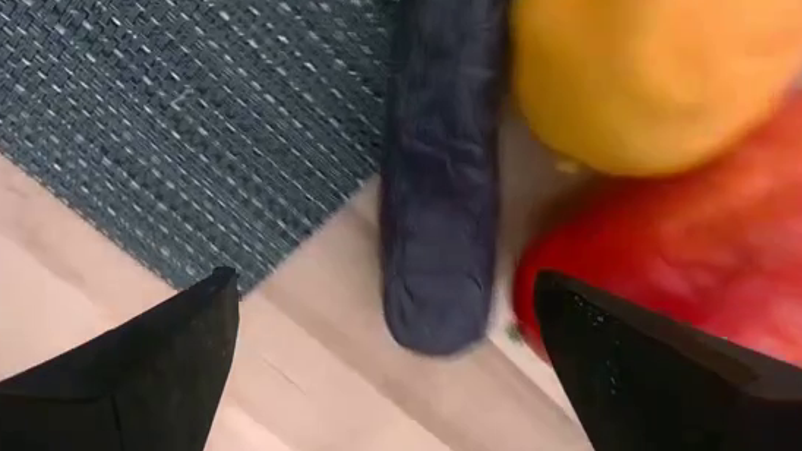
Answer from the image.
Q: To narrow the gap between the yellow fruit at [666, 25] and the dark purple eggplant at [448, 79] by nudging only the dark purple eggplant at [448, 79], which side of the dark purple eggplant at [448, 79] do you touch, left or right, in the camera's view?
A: Left.
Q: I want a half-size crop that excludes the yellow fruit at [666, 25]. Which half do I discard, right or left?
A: Right.
